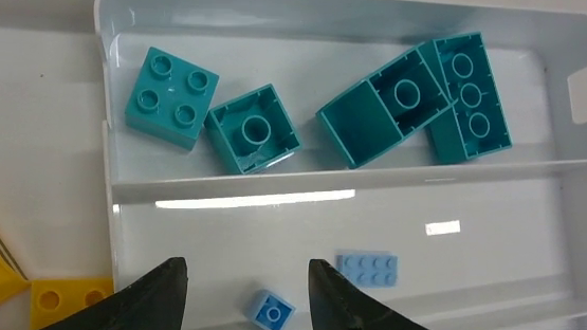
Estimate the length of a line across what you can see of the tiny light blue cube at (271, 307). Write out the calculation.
Real size ≈ 1.6 cm
Edges: (259, 327), (279, 296)
Apparent size = √((279 - 259)² + (327 - 296)²) = 37 px
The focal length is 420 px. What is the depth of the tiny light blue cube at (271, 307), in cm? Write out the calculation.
Depth = focal length · real size / apparent size = 420 · 1.6 / 37 = 18.2 cm
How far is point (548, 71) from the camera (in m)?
0.254
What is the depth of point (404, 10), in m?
0.197
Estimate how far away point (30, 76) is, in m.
0.179
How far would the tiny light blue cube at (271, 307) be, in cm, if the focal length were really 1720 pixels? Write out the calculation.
Depth = focal length · real size / apparent size = 1720 · 1.6 / 37 = 74.4 cm
